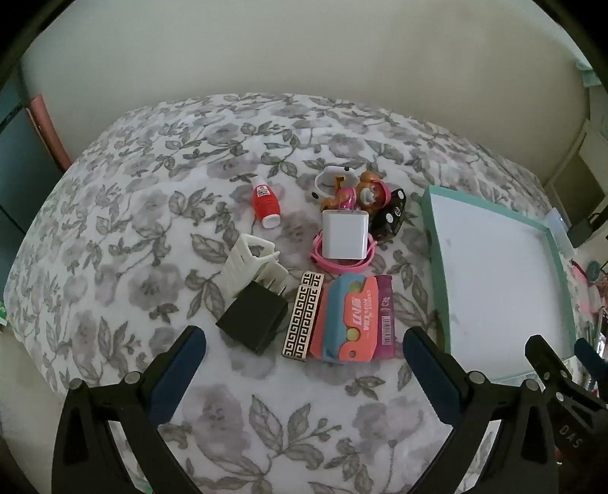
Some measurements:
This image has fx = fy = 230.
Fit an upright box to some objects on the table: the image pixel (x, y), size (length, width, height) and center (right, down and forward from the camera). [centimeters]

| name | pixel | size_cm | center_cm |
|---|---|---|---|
| white plastic holder | [241, 267] | [5.4, 3.1, 5.0] | [-4.6, 1.9, 19.8] |
| small red bottle | [265, 204] | [7.3, 2.6, 1.8] | [-4.5, -5.4, 25.9] |

